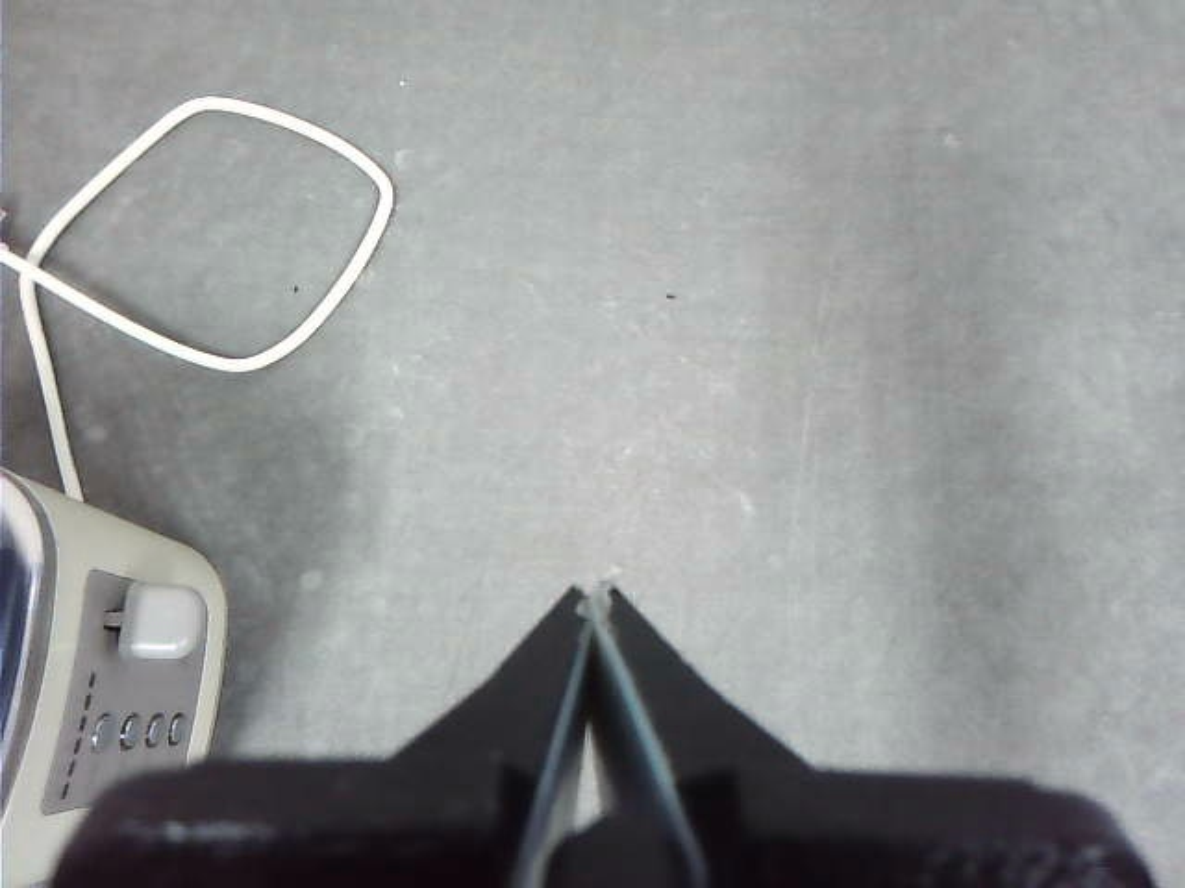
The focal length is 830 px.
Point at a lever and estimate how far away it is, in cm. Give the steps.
Location: (156, 620)
Edge pixels: (149, 659), (158, 584)
Span in pixels = sqrt((158 - 149)^2 + (659 - 584)^2) = 76 px
Actual span ≈ 2.7 cm
Depth = focal length * actual span / span in pixels = 830 * 2.7 / 76 = 29.5 cm
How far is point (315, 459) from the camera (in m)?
0.47
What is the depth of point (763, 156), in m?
0.55
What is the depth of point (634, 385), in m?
0.49
